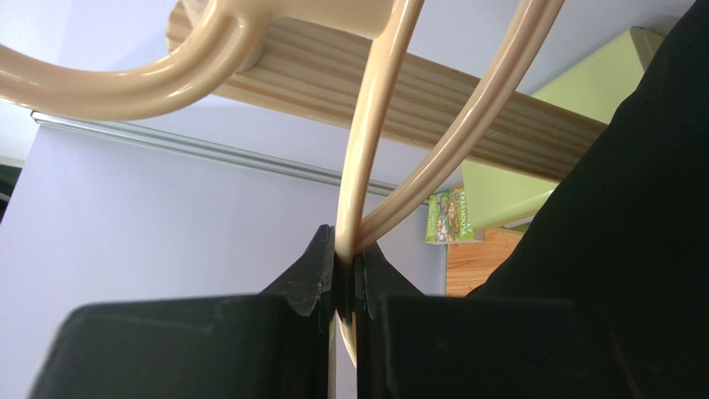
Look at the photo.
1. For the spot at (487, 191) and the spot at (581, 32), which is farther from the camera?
the spot at (487, 191)
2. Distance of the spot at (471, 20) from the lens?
15.3 in
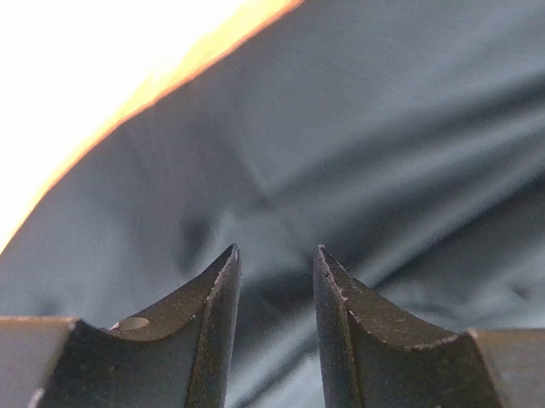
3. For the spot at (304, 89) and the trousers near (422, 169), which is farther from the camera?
the trousers near (422, 169)
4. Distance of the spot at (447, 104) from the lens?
6.4 in
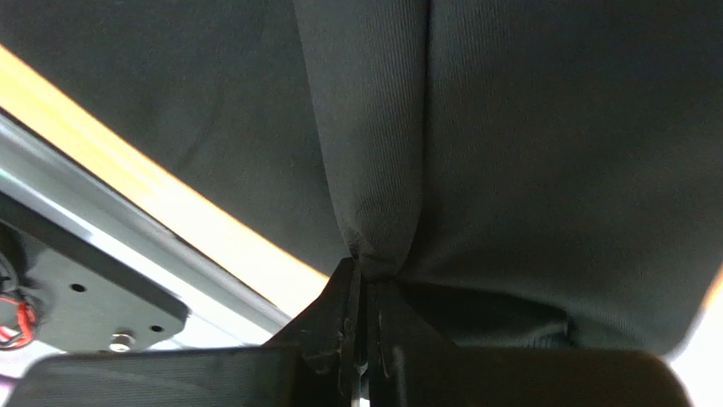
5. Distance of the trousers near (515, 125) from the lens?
5.6 in
